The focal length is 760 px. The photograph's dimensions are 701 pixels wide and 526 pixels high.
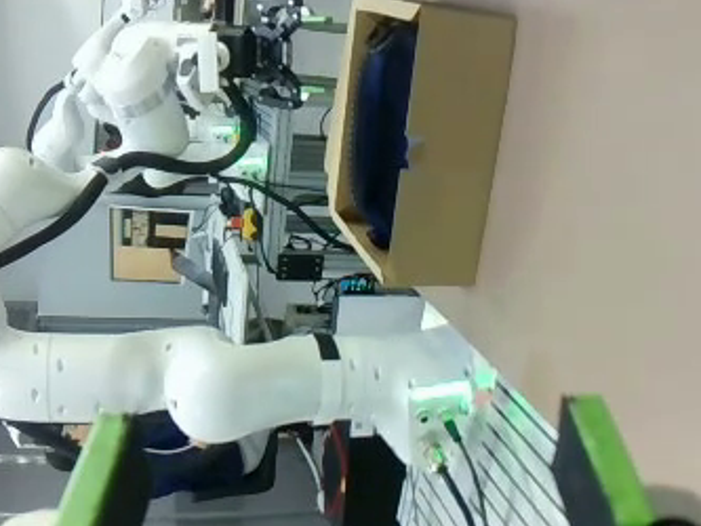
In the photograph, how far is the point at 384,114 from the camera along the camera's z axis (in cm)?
69.6

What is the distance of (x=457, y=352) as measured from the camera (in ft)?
3.147

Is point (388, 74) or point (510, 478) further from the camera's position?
point (510, 478)

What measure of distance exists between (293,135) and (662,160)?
2129mm

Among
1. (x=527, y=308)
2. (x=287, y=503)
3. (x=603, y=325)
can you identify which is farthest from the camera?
(x=287, y=503)

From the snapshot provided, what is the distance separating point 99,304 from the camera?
5.002 m

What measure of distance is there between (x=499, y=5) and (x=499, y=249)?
8.24 inches

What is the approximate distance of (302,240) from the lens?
8.376 feet

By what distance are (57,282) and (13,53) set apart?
180.8 centimetres

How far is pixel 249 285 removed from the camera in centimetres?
263.5

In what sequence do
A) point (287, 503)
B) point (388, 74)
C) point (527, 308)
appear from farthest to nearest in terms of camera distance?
1. point (287, 503)
2. point (388, 74)
3. point (527, 308)

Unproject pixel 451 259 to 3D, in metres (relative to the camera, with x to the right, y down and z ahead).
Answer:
(0.087, -0.002, 0.650)

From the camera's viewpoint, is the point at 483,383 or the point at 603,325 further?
the point at 483,383

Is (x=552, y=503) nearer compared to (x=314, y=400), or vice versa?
(x=552, y=503)

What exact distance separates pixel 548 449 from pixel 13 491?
3840 mm

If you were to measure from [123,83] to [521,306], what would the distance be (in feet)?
2.132

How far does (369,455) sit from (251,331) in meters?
0.683

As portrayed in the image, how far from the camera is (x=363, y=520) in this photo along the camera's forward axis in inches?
92.31

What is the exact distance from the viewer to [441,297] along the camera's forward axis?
29.29 inches

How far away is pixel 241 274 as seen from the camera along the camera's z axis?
2646 millimetres

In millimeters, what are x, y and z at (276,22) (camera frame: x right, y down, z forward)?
(-97, -324, 977)

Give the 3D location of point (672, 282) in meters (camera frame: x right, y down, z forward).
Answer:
(0.188, 0.013, 0.415)

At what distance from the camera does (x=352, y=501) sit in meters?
2.317
